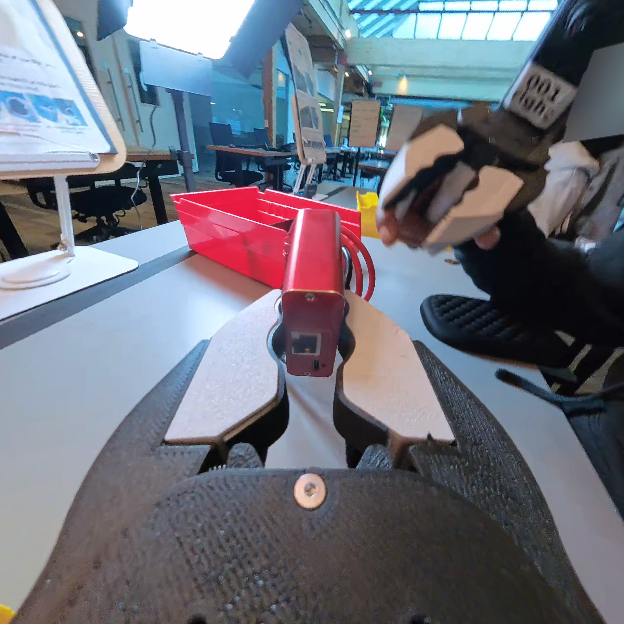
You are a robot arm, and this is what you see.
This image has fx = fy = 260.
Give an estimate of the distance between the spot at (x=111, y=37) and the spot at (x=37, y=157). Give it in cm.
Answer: ~568.7 centimeters.
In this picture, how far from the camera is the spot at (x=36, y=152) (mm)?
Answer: ~320 millimeters.
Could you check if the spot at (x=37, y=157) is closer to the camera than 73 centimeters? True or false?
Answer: True.
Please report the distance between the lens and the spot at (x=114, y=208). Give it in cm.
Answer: ~196.0 centimeters.
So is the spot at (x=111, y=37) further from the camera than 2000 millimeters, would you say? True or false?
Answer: True.
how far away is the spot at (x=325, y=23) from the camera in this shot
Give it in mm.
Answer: ~4992 millimeters.
